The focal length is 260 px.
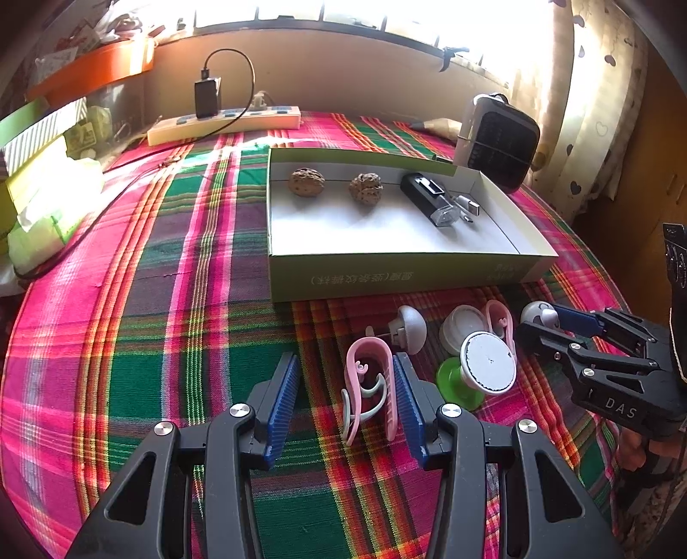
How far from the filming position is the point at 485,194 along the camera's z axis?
26.2 cm

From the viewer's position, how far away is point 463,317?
0.141 m

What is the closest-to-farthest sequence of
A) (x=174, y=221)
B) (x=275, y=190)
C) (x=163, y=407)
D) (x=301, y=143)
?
(x=163, y=407) → (x=174, y=221) → (x=275, y=190) → (x=301, y=143)

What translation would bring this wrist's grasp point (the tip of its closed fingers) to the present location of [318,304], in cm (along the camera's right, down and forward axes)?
(-1.4, -2.8, 2.1)

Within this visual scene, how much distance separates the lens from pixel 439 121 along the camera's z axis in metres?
0.452

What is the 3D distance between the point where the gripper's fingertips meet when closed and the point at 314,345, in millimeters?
17

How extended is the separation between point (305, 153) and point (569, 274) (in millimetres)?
326

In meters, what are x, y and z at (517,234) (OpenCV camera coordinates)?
(0.180, -0.060, 0.227)

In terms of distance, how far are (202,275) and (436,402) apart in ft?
0.490

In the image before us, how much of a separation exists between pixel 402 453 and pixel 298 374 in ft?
0.205

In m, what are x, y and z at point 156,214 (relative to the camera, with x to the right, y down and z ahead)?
(-0.164, -0.068, 0.183)

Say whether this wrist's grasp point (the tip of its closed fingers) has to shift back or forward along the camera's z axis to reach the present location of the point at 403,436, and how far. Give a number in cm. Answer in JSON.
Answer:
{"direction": "back", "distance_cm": 1.9}

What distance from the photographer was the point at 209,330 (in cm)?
13.1

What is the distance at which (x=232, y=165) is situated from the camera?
0.249 meters

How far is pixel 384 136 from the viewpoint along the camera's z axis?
15.48 inches

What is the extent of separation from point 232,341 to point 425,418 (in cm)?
10.2

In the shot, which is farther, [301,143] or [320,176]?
[301,143]

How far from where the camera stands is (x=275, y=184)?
0.737ft

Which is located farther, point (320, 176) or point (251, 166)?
point (251, 166)

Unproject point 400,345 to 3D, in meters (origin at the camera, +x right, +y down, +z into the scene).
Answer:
(0.029, 0.026, 0.129)

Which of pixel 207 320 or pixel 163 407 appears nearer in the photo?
pixel 163 407

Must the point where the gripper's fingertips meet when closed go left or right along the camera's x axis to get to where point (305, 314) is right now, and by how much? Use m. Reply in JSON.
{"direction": "left", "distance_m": 0.021}

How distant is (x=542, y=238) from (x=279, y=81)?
566 millimetres

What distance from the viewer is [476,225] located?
0.242 m

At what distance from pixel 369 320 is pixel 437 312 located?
4.8cm

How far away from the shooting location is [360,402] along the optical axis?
0.359 feet

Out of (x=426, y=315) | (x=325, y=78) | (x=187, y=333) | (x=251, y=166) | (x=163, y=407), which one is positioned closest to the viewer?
(x=163, y=407)
